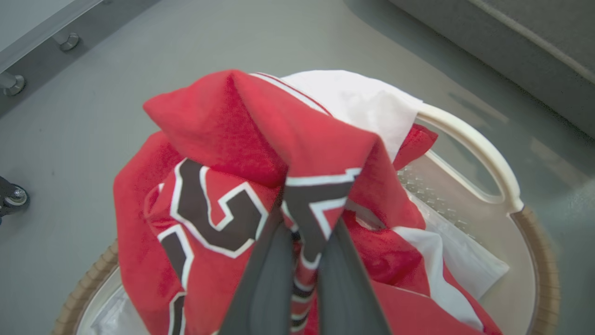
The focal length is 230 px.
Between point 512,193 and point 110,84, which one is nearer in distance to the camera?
point 512,193

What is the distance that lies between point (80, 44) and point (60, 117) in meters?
0.143

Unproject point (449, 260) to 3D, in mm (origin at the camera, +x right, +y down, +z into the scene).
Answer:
(126, 85, 185)

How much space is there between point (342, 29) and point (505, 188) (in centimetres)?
34.3

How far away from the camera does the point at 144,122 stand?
0.328 m

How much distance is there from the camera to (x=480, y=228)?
0.176 meters

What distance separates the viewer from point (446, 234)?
0.192 metres

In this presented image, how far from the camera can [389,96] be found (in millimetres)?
164

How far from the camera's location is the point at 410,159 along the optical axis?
0.182 m

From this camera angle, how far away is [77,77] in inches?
13.78

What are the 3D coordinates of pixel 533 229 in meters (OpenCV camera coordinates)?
(0.160, 0.048, 0.145)

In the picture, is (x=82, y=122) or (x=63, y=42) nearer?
(x=82, y=122)

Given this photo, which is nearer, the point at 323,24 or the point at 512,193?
the point at 512,193

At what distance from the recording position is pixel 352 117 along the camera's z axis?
0.165 metres

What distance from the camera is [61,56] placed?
1.190 ft

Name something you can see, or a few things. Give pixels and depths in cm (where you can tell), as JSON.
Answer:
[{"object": "basket", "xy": [469, 135], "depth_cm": 14.6}, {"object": "lettered jersey", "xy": [219, 139]}]

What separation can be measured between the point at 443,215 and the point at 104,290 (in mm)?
269

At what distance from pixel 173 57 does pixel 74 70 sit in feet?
0.560
